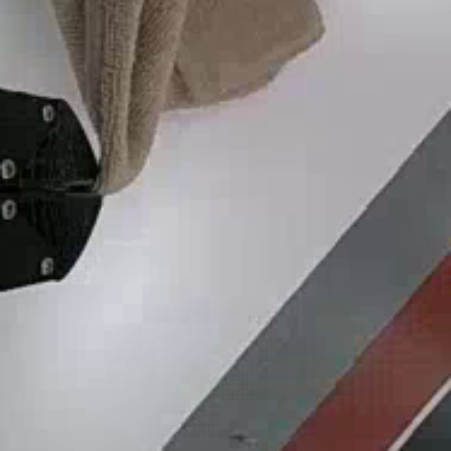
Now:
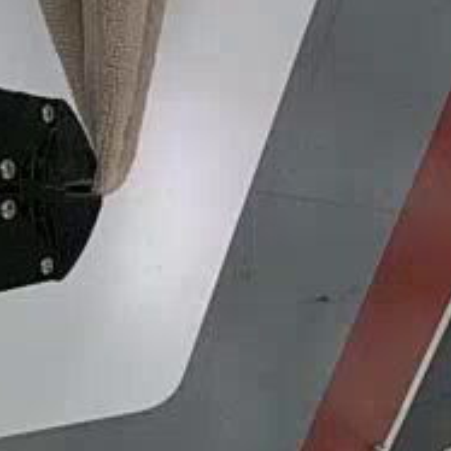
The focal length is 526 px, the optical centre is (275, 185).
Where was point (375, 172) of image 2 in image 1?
[335, 327]
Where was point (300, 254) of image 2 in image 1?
[234, 385]
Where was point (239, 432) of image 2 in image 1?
out of view
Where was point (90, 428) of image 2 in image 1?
out of view
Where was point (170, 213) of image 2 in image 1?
[141, 380]
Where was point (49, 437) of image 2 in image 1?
out of view
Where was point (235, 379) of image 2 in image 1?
out of view
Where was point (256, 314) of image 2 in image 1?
hidden
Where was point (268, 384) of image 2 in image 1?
out of view
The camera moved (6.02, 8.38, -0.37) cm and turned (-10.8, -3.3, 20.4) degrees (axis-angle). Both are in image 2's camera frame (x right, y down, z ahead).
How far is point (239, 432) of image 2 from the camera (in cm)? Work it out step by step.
In image 1: out of view, so can't triangulate
Depth by eye ≈ 211.9 cm
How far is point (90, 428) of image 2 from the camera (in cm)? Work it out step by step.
In image 1: out of view, so can't triangulate
Depth by eye ≈ 160.6 cm
